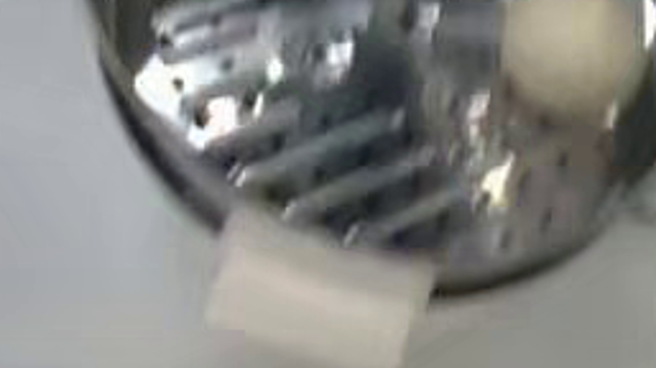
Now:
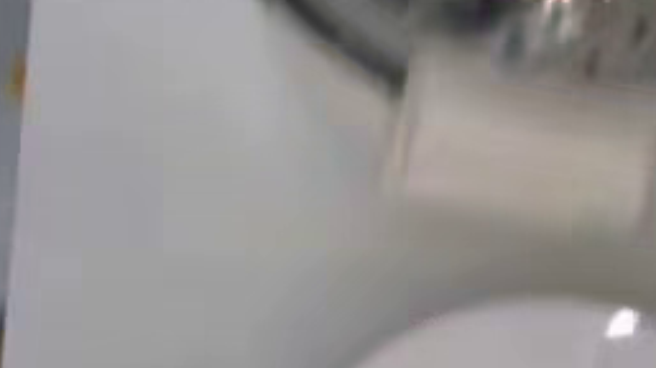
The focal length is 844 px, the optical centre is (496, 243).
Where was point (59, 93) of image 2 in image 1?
out of view
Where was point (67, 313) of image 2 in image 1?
out of view
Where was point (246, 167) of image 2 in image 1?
[114, 288]
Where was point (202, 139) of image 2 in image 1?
[80, 258]
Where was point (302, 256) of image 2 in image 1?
out of view
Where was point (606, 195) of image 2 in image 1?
[372, 347]
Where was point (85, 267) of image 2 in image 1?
out of view
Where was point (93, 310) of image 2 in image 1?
out of view
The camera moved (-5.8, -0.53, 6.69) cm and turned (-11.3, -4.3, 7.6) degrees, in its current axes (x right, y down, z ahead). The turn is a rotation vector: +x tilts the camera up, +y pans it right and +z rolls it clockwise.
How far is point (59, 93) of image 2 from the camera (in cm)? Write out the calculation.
Same point in image 1: out of view, so can't triangulate
Depth: about 44.3 cm
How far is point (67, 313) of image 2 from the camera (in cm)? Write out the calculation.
Same point in image 1: out of view, so can't triangulate
Depth: about 43.0 cm
